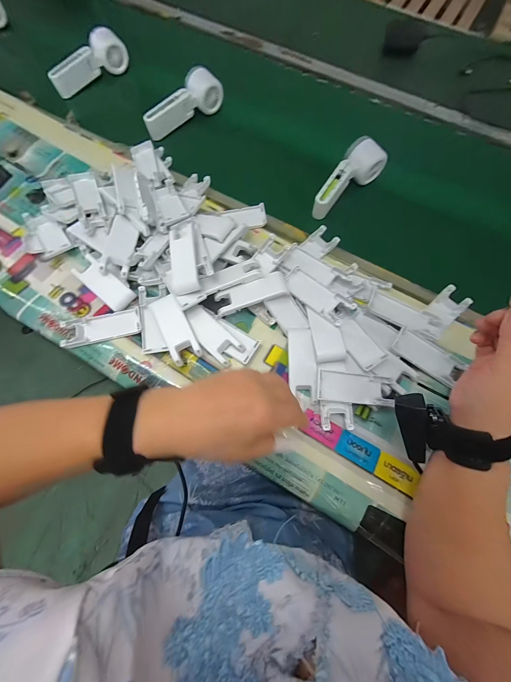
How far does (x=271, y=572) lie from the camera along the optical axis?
0.208m

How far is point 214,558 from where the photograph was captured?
191 millimetres

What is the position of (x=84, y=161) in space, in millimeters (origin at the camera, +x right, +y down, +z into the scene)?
(-311, -325, 499)

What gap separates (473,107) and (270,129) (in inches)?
18.87

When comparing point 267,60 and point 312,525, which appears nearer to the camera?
point 312,525

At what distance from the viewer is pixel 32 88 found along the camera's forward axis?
0.762 metres

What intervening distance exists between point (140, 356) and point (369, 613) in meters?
0.351

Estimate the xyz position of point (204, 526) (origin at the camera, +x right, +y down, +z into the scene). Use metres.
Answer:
(-0.071, 0.259, 0.384)

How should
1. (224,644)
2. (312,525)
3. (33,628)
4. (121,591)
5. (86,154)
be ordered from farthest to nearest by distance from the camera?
(86,154)
(312,525)
(224,644)
(121,591)
(33,628)

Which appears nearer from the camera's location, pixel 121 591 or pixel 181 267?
pixel 121 591

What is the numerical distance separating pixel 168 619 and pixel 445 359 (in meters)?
0.405

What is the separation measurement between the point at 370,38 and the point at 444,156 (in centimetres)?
34.1

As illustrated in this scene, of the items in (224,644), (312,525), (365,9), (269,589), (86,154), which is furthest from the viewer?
(365,9)

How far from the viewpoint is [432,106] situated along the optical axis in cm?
55.5

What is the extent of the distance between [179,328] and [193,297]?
4.7 cm

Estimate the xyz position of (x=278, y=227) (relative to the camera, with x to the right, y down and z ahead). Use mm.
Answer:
(39, -192, 465)

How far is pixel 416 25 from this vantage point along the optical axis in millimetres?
625

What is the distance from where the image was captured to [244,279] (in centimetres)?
38.9

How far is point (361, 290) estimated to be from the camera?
413 mm

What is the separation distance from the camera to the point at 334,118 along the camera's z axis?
0.625m

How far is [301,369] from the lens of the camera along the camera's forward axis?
14.46 inches

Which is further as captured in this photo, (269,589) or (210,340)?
(210,340)

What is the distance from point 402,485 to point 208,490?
276 millimetres
